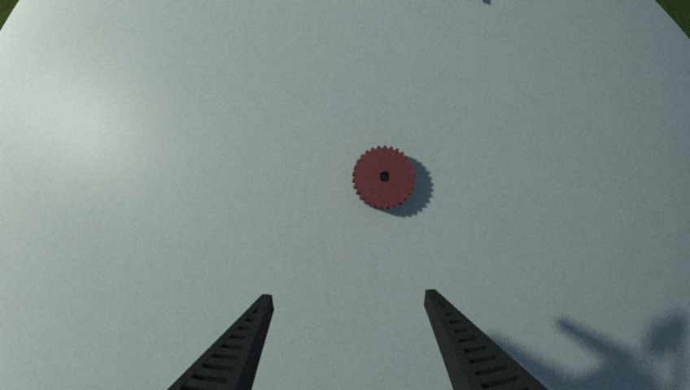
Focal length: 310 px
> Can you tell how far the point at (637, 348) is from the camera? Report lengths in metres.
0.222 metres
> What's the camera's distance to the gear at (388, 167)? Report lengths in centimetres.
22.4 centimetres
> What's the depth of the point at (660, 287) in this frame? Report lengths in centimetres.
23.0 centimetres
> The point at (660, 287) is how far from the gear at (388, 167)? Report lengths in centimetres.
37.9 centimetres
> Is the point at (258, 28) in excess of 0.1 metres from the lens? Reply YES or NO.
YES
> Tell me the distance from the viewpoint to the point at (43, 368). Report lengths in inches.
8.0 inches
